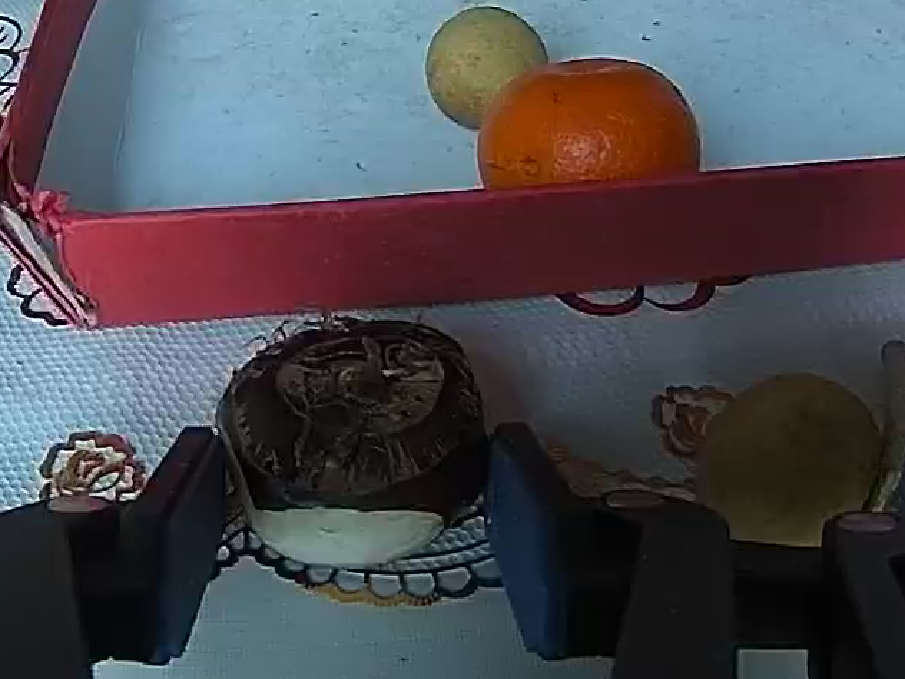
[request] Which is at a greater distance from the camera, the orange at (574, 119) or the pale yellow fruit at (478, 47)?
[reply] pale yellow fruit
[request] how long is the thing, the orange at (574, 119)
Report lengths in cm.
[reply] 4.2
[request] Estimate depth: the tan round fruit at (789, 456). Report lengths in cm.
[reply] 14.3
